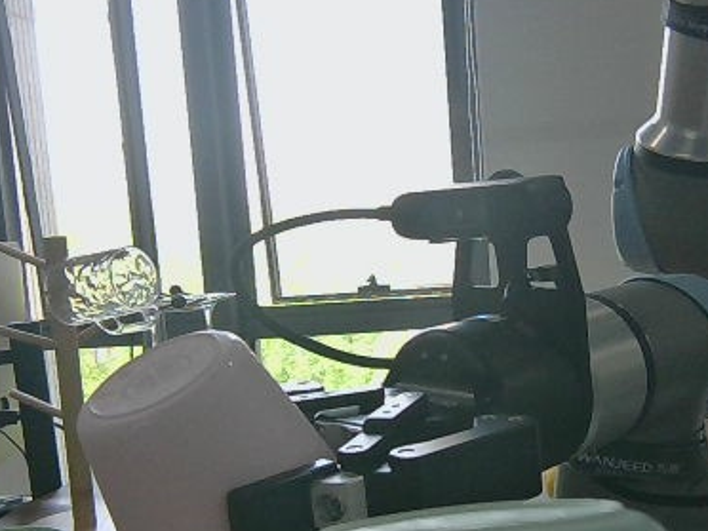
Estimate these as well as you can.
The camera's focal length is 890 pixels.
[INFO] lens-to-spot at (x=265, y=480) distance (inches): 10.4
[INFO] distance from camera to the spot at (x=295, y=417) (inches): 11.1
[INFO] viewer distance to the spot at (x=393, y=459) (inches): 10.5
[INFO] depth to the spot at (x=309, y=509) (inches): 10.3
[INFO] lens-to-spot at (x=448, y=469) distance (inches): 10.5
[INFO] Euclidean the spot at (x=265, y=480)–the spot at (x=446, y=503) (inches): 2.2
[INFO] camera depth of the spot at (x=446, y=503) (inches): 10.4
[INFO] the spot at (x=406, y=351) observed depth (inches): 13.7
